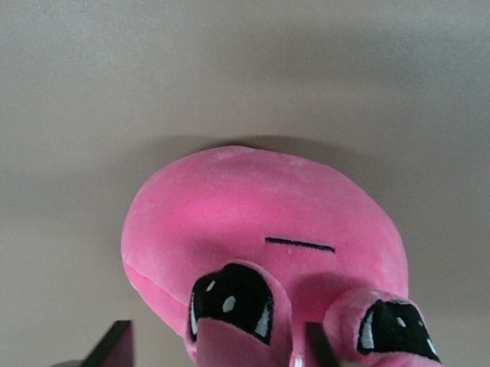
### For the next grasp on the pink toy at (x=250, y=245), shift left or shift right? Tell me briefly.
Relative to the end effector, the pink toy at (x=250, y=245) falls on the right.

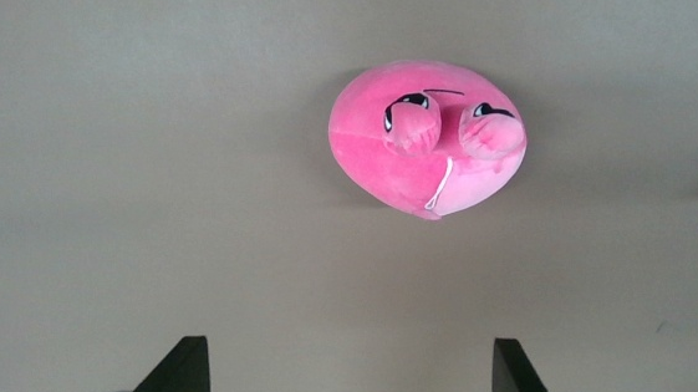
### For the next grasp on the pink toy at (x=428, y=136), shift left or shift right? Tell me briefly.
Relative to the end effector, the pink toy at (x=428, y=136) falls on the right.

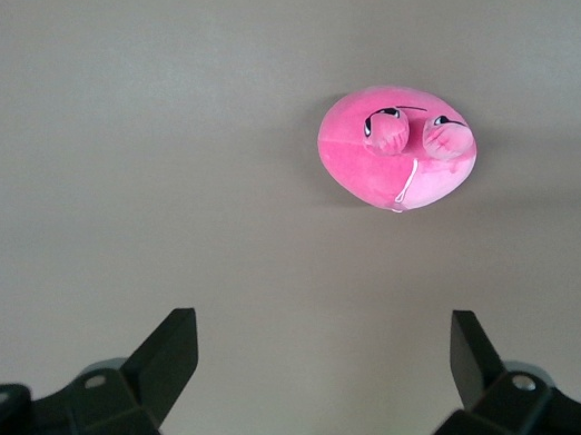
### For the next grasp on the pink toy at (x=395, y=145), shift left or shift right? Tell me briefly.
Relative to the end effector, the pink toy at (x=395, y=145) falls on the right.

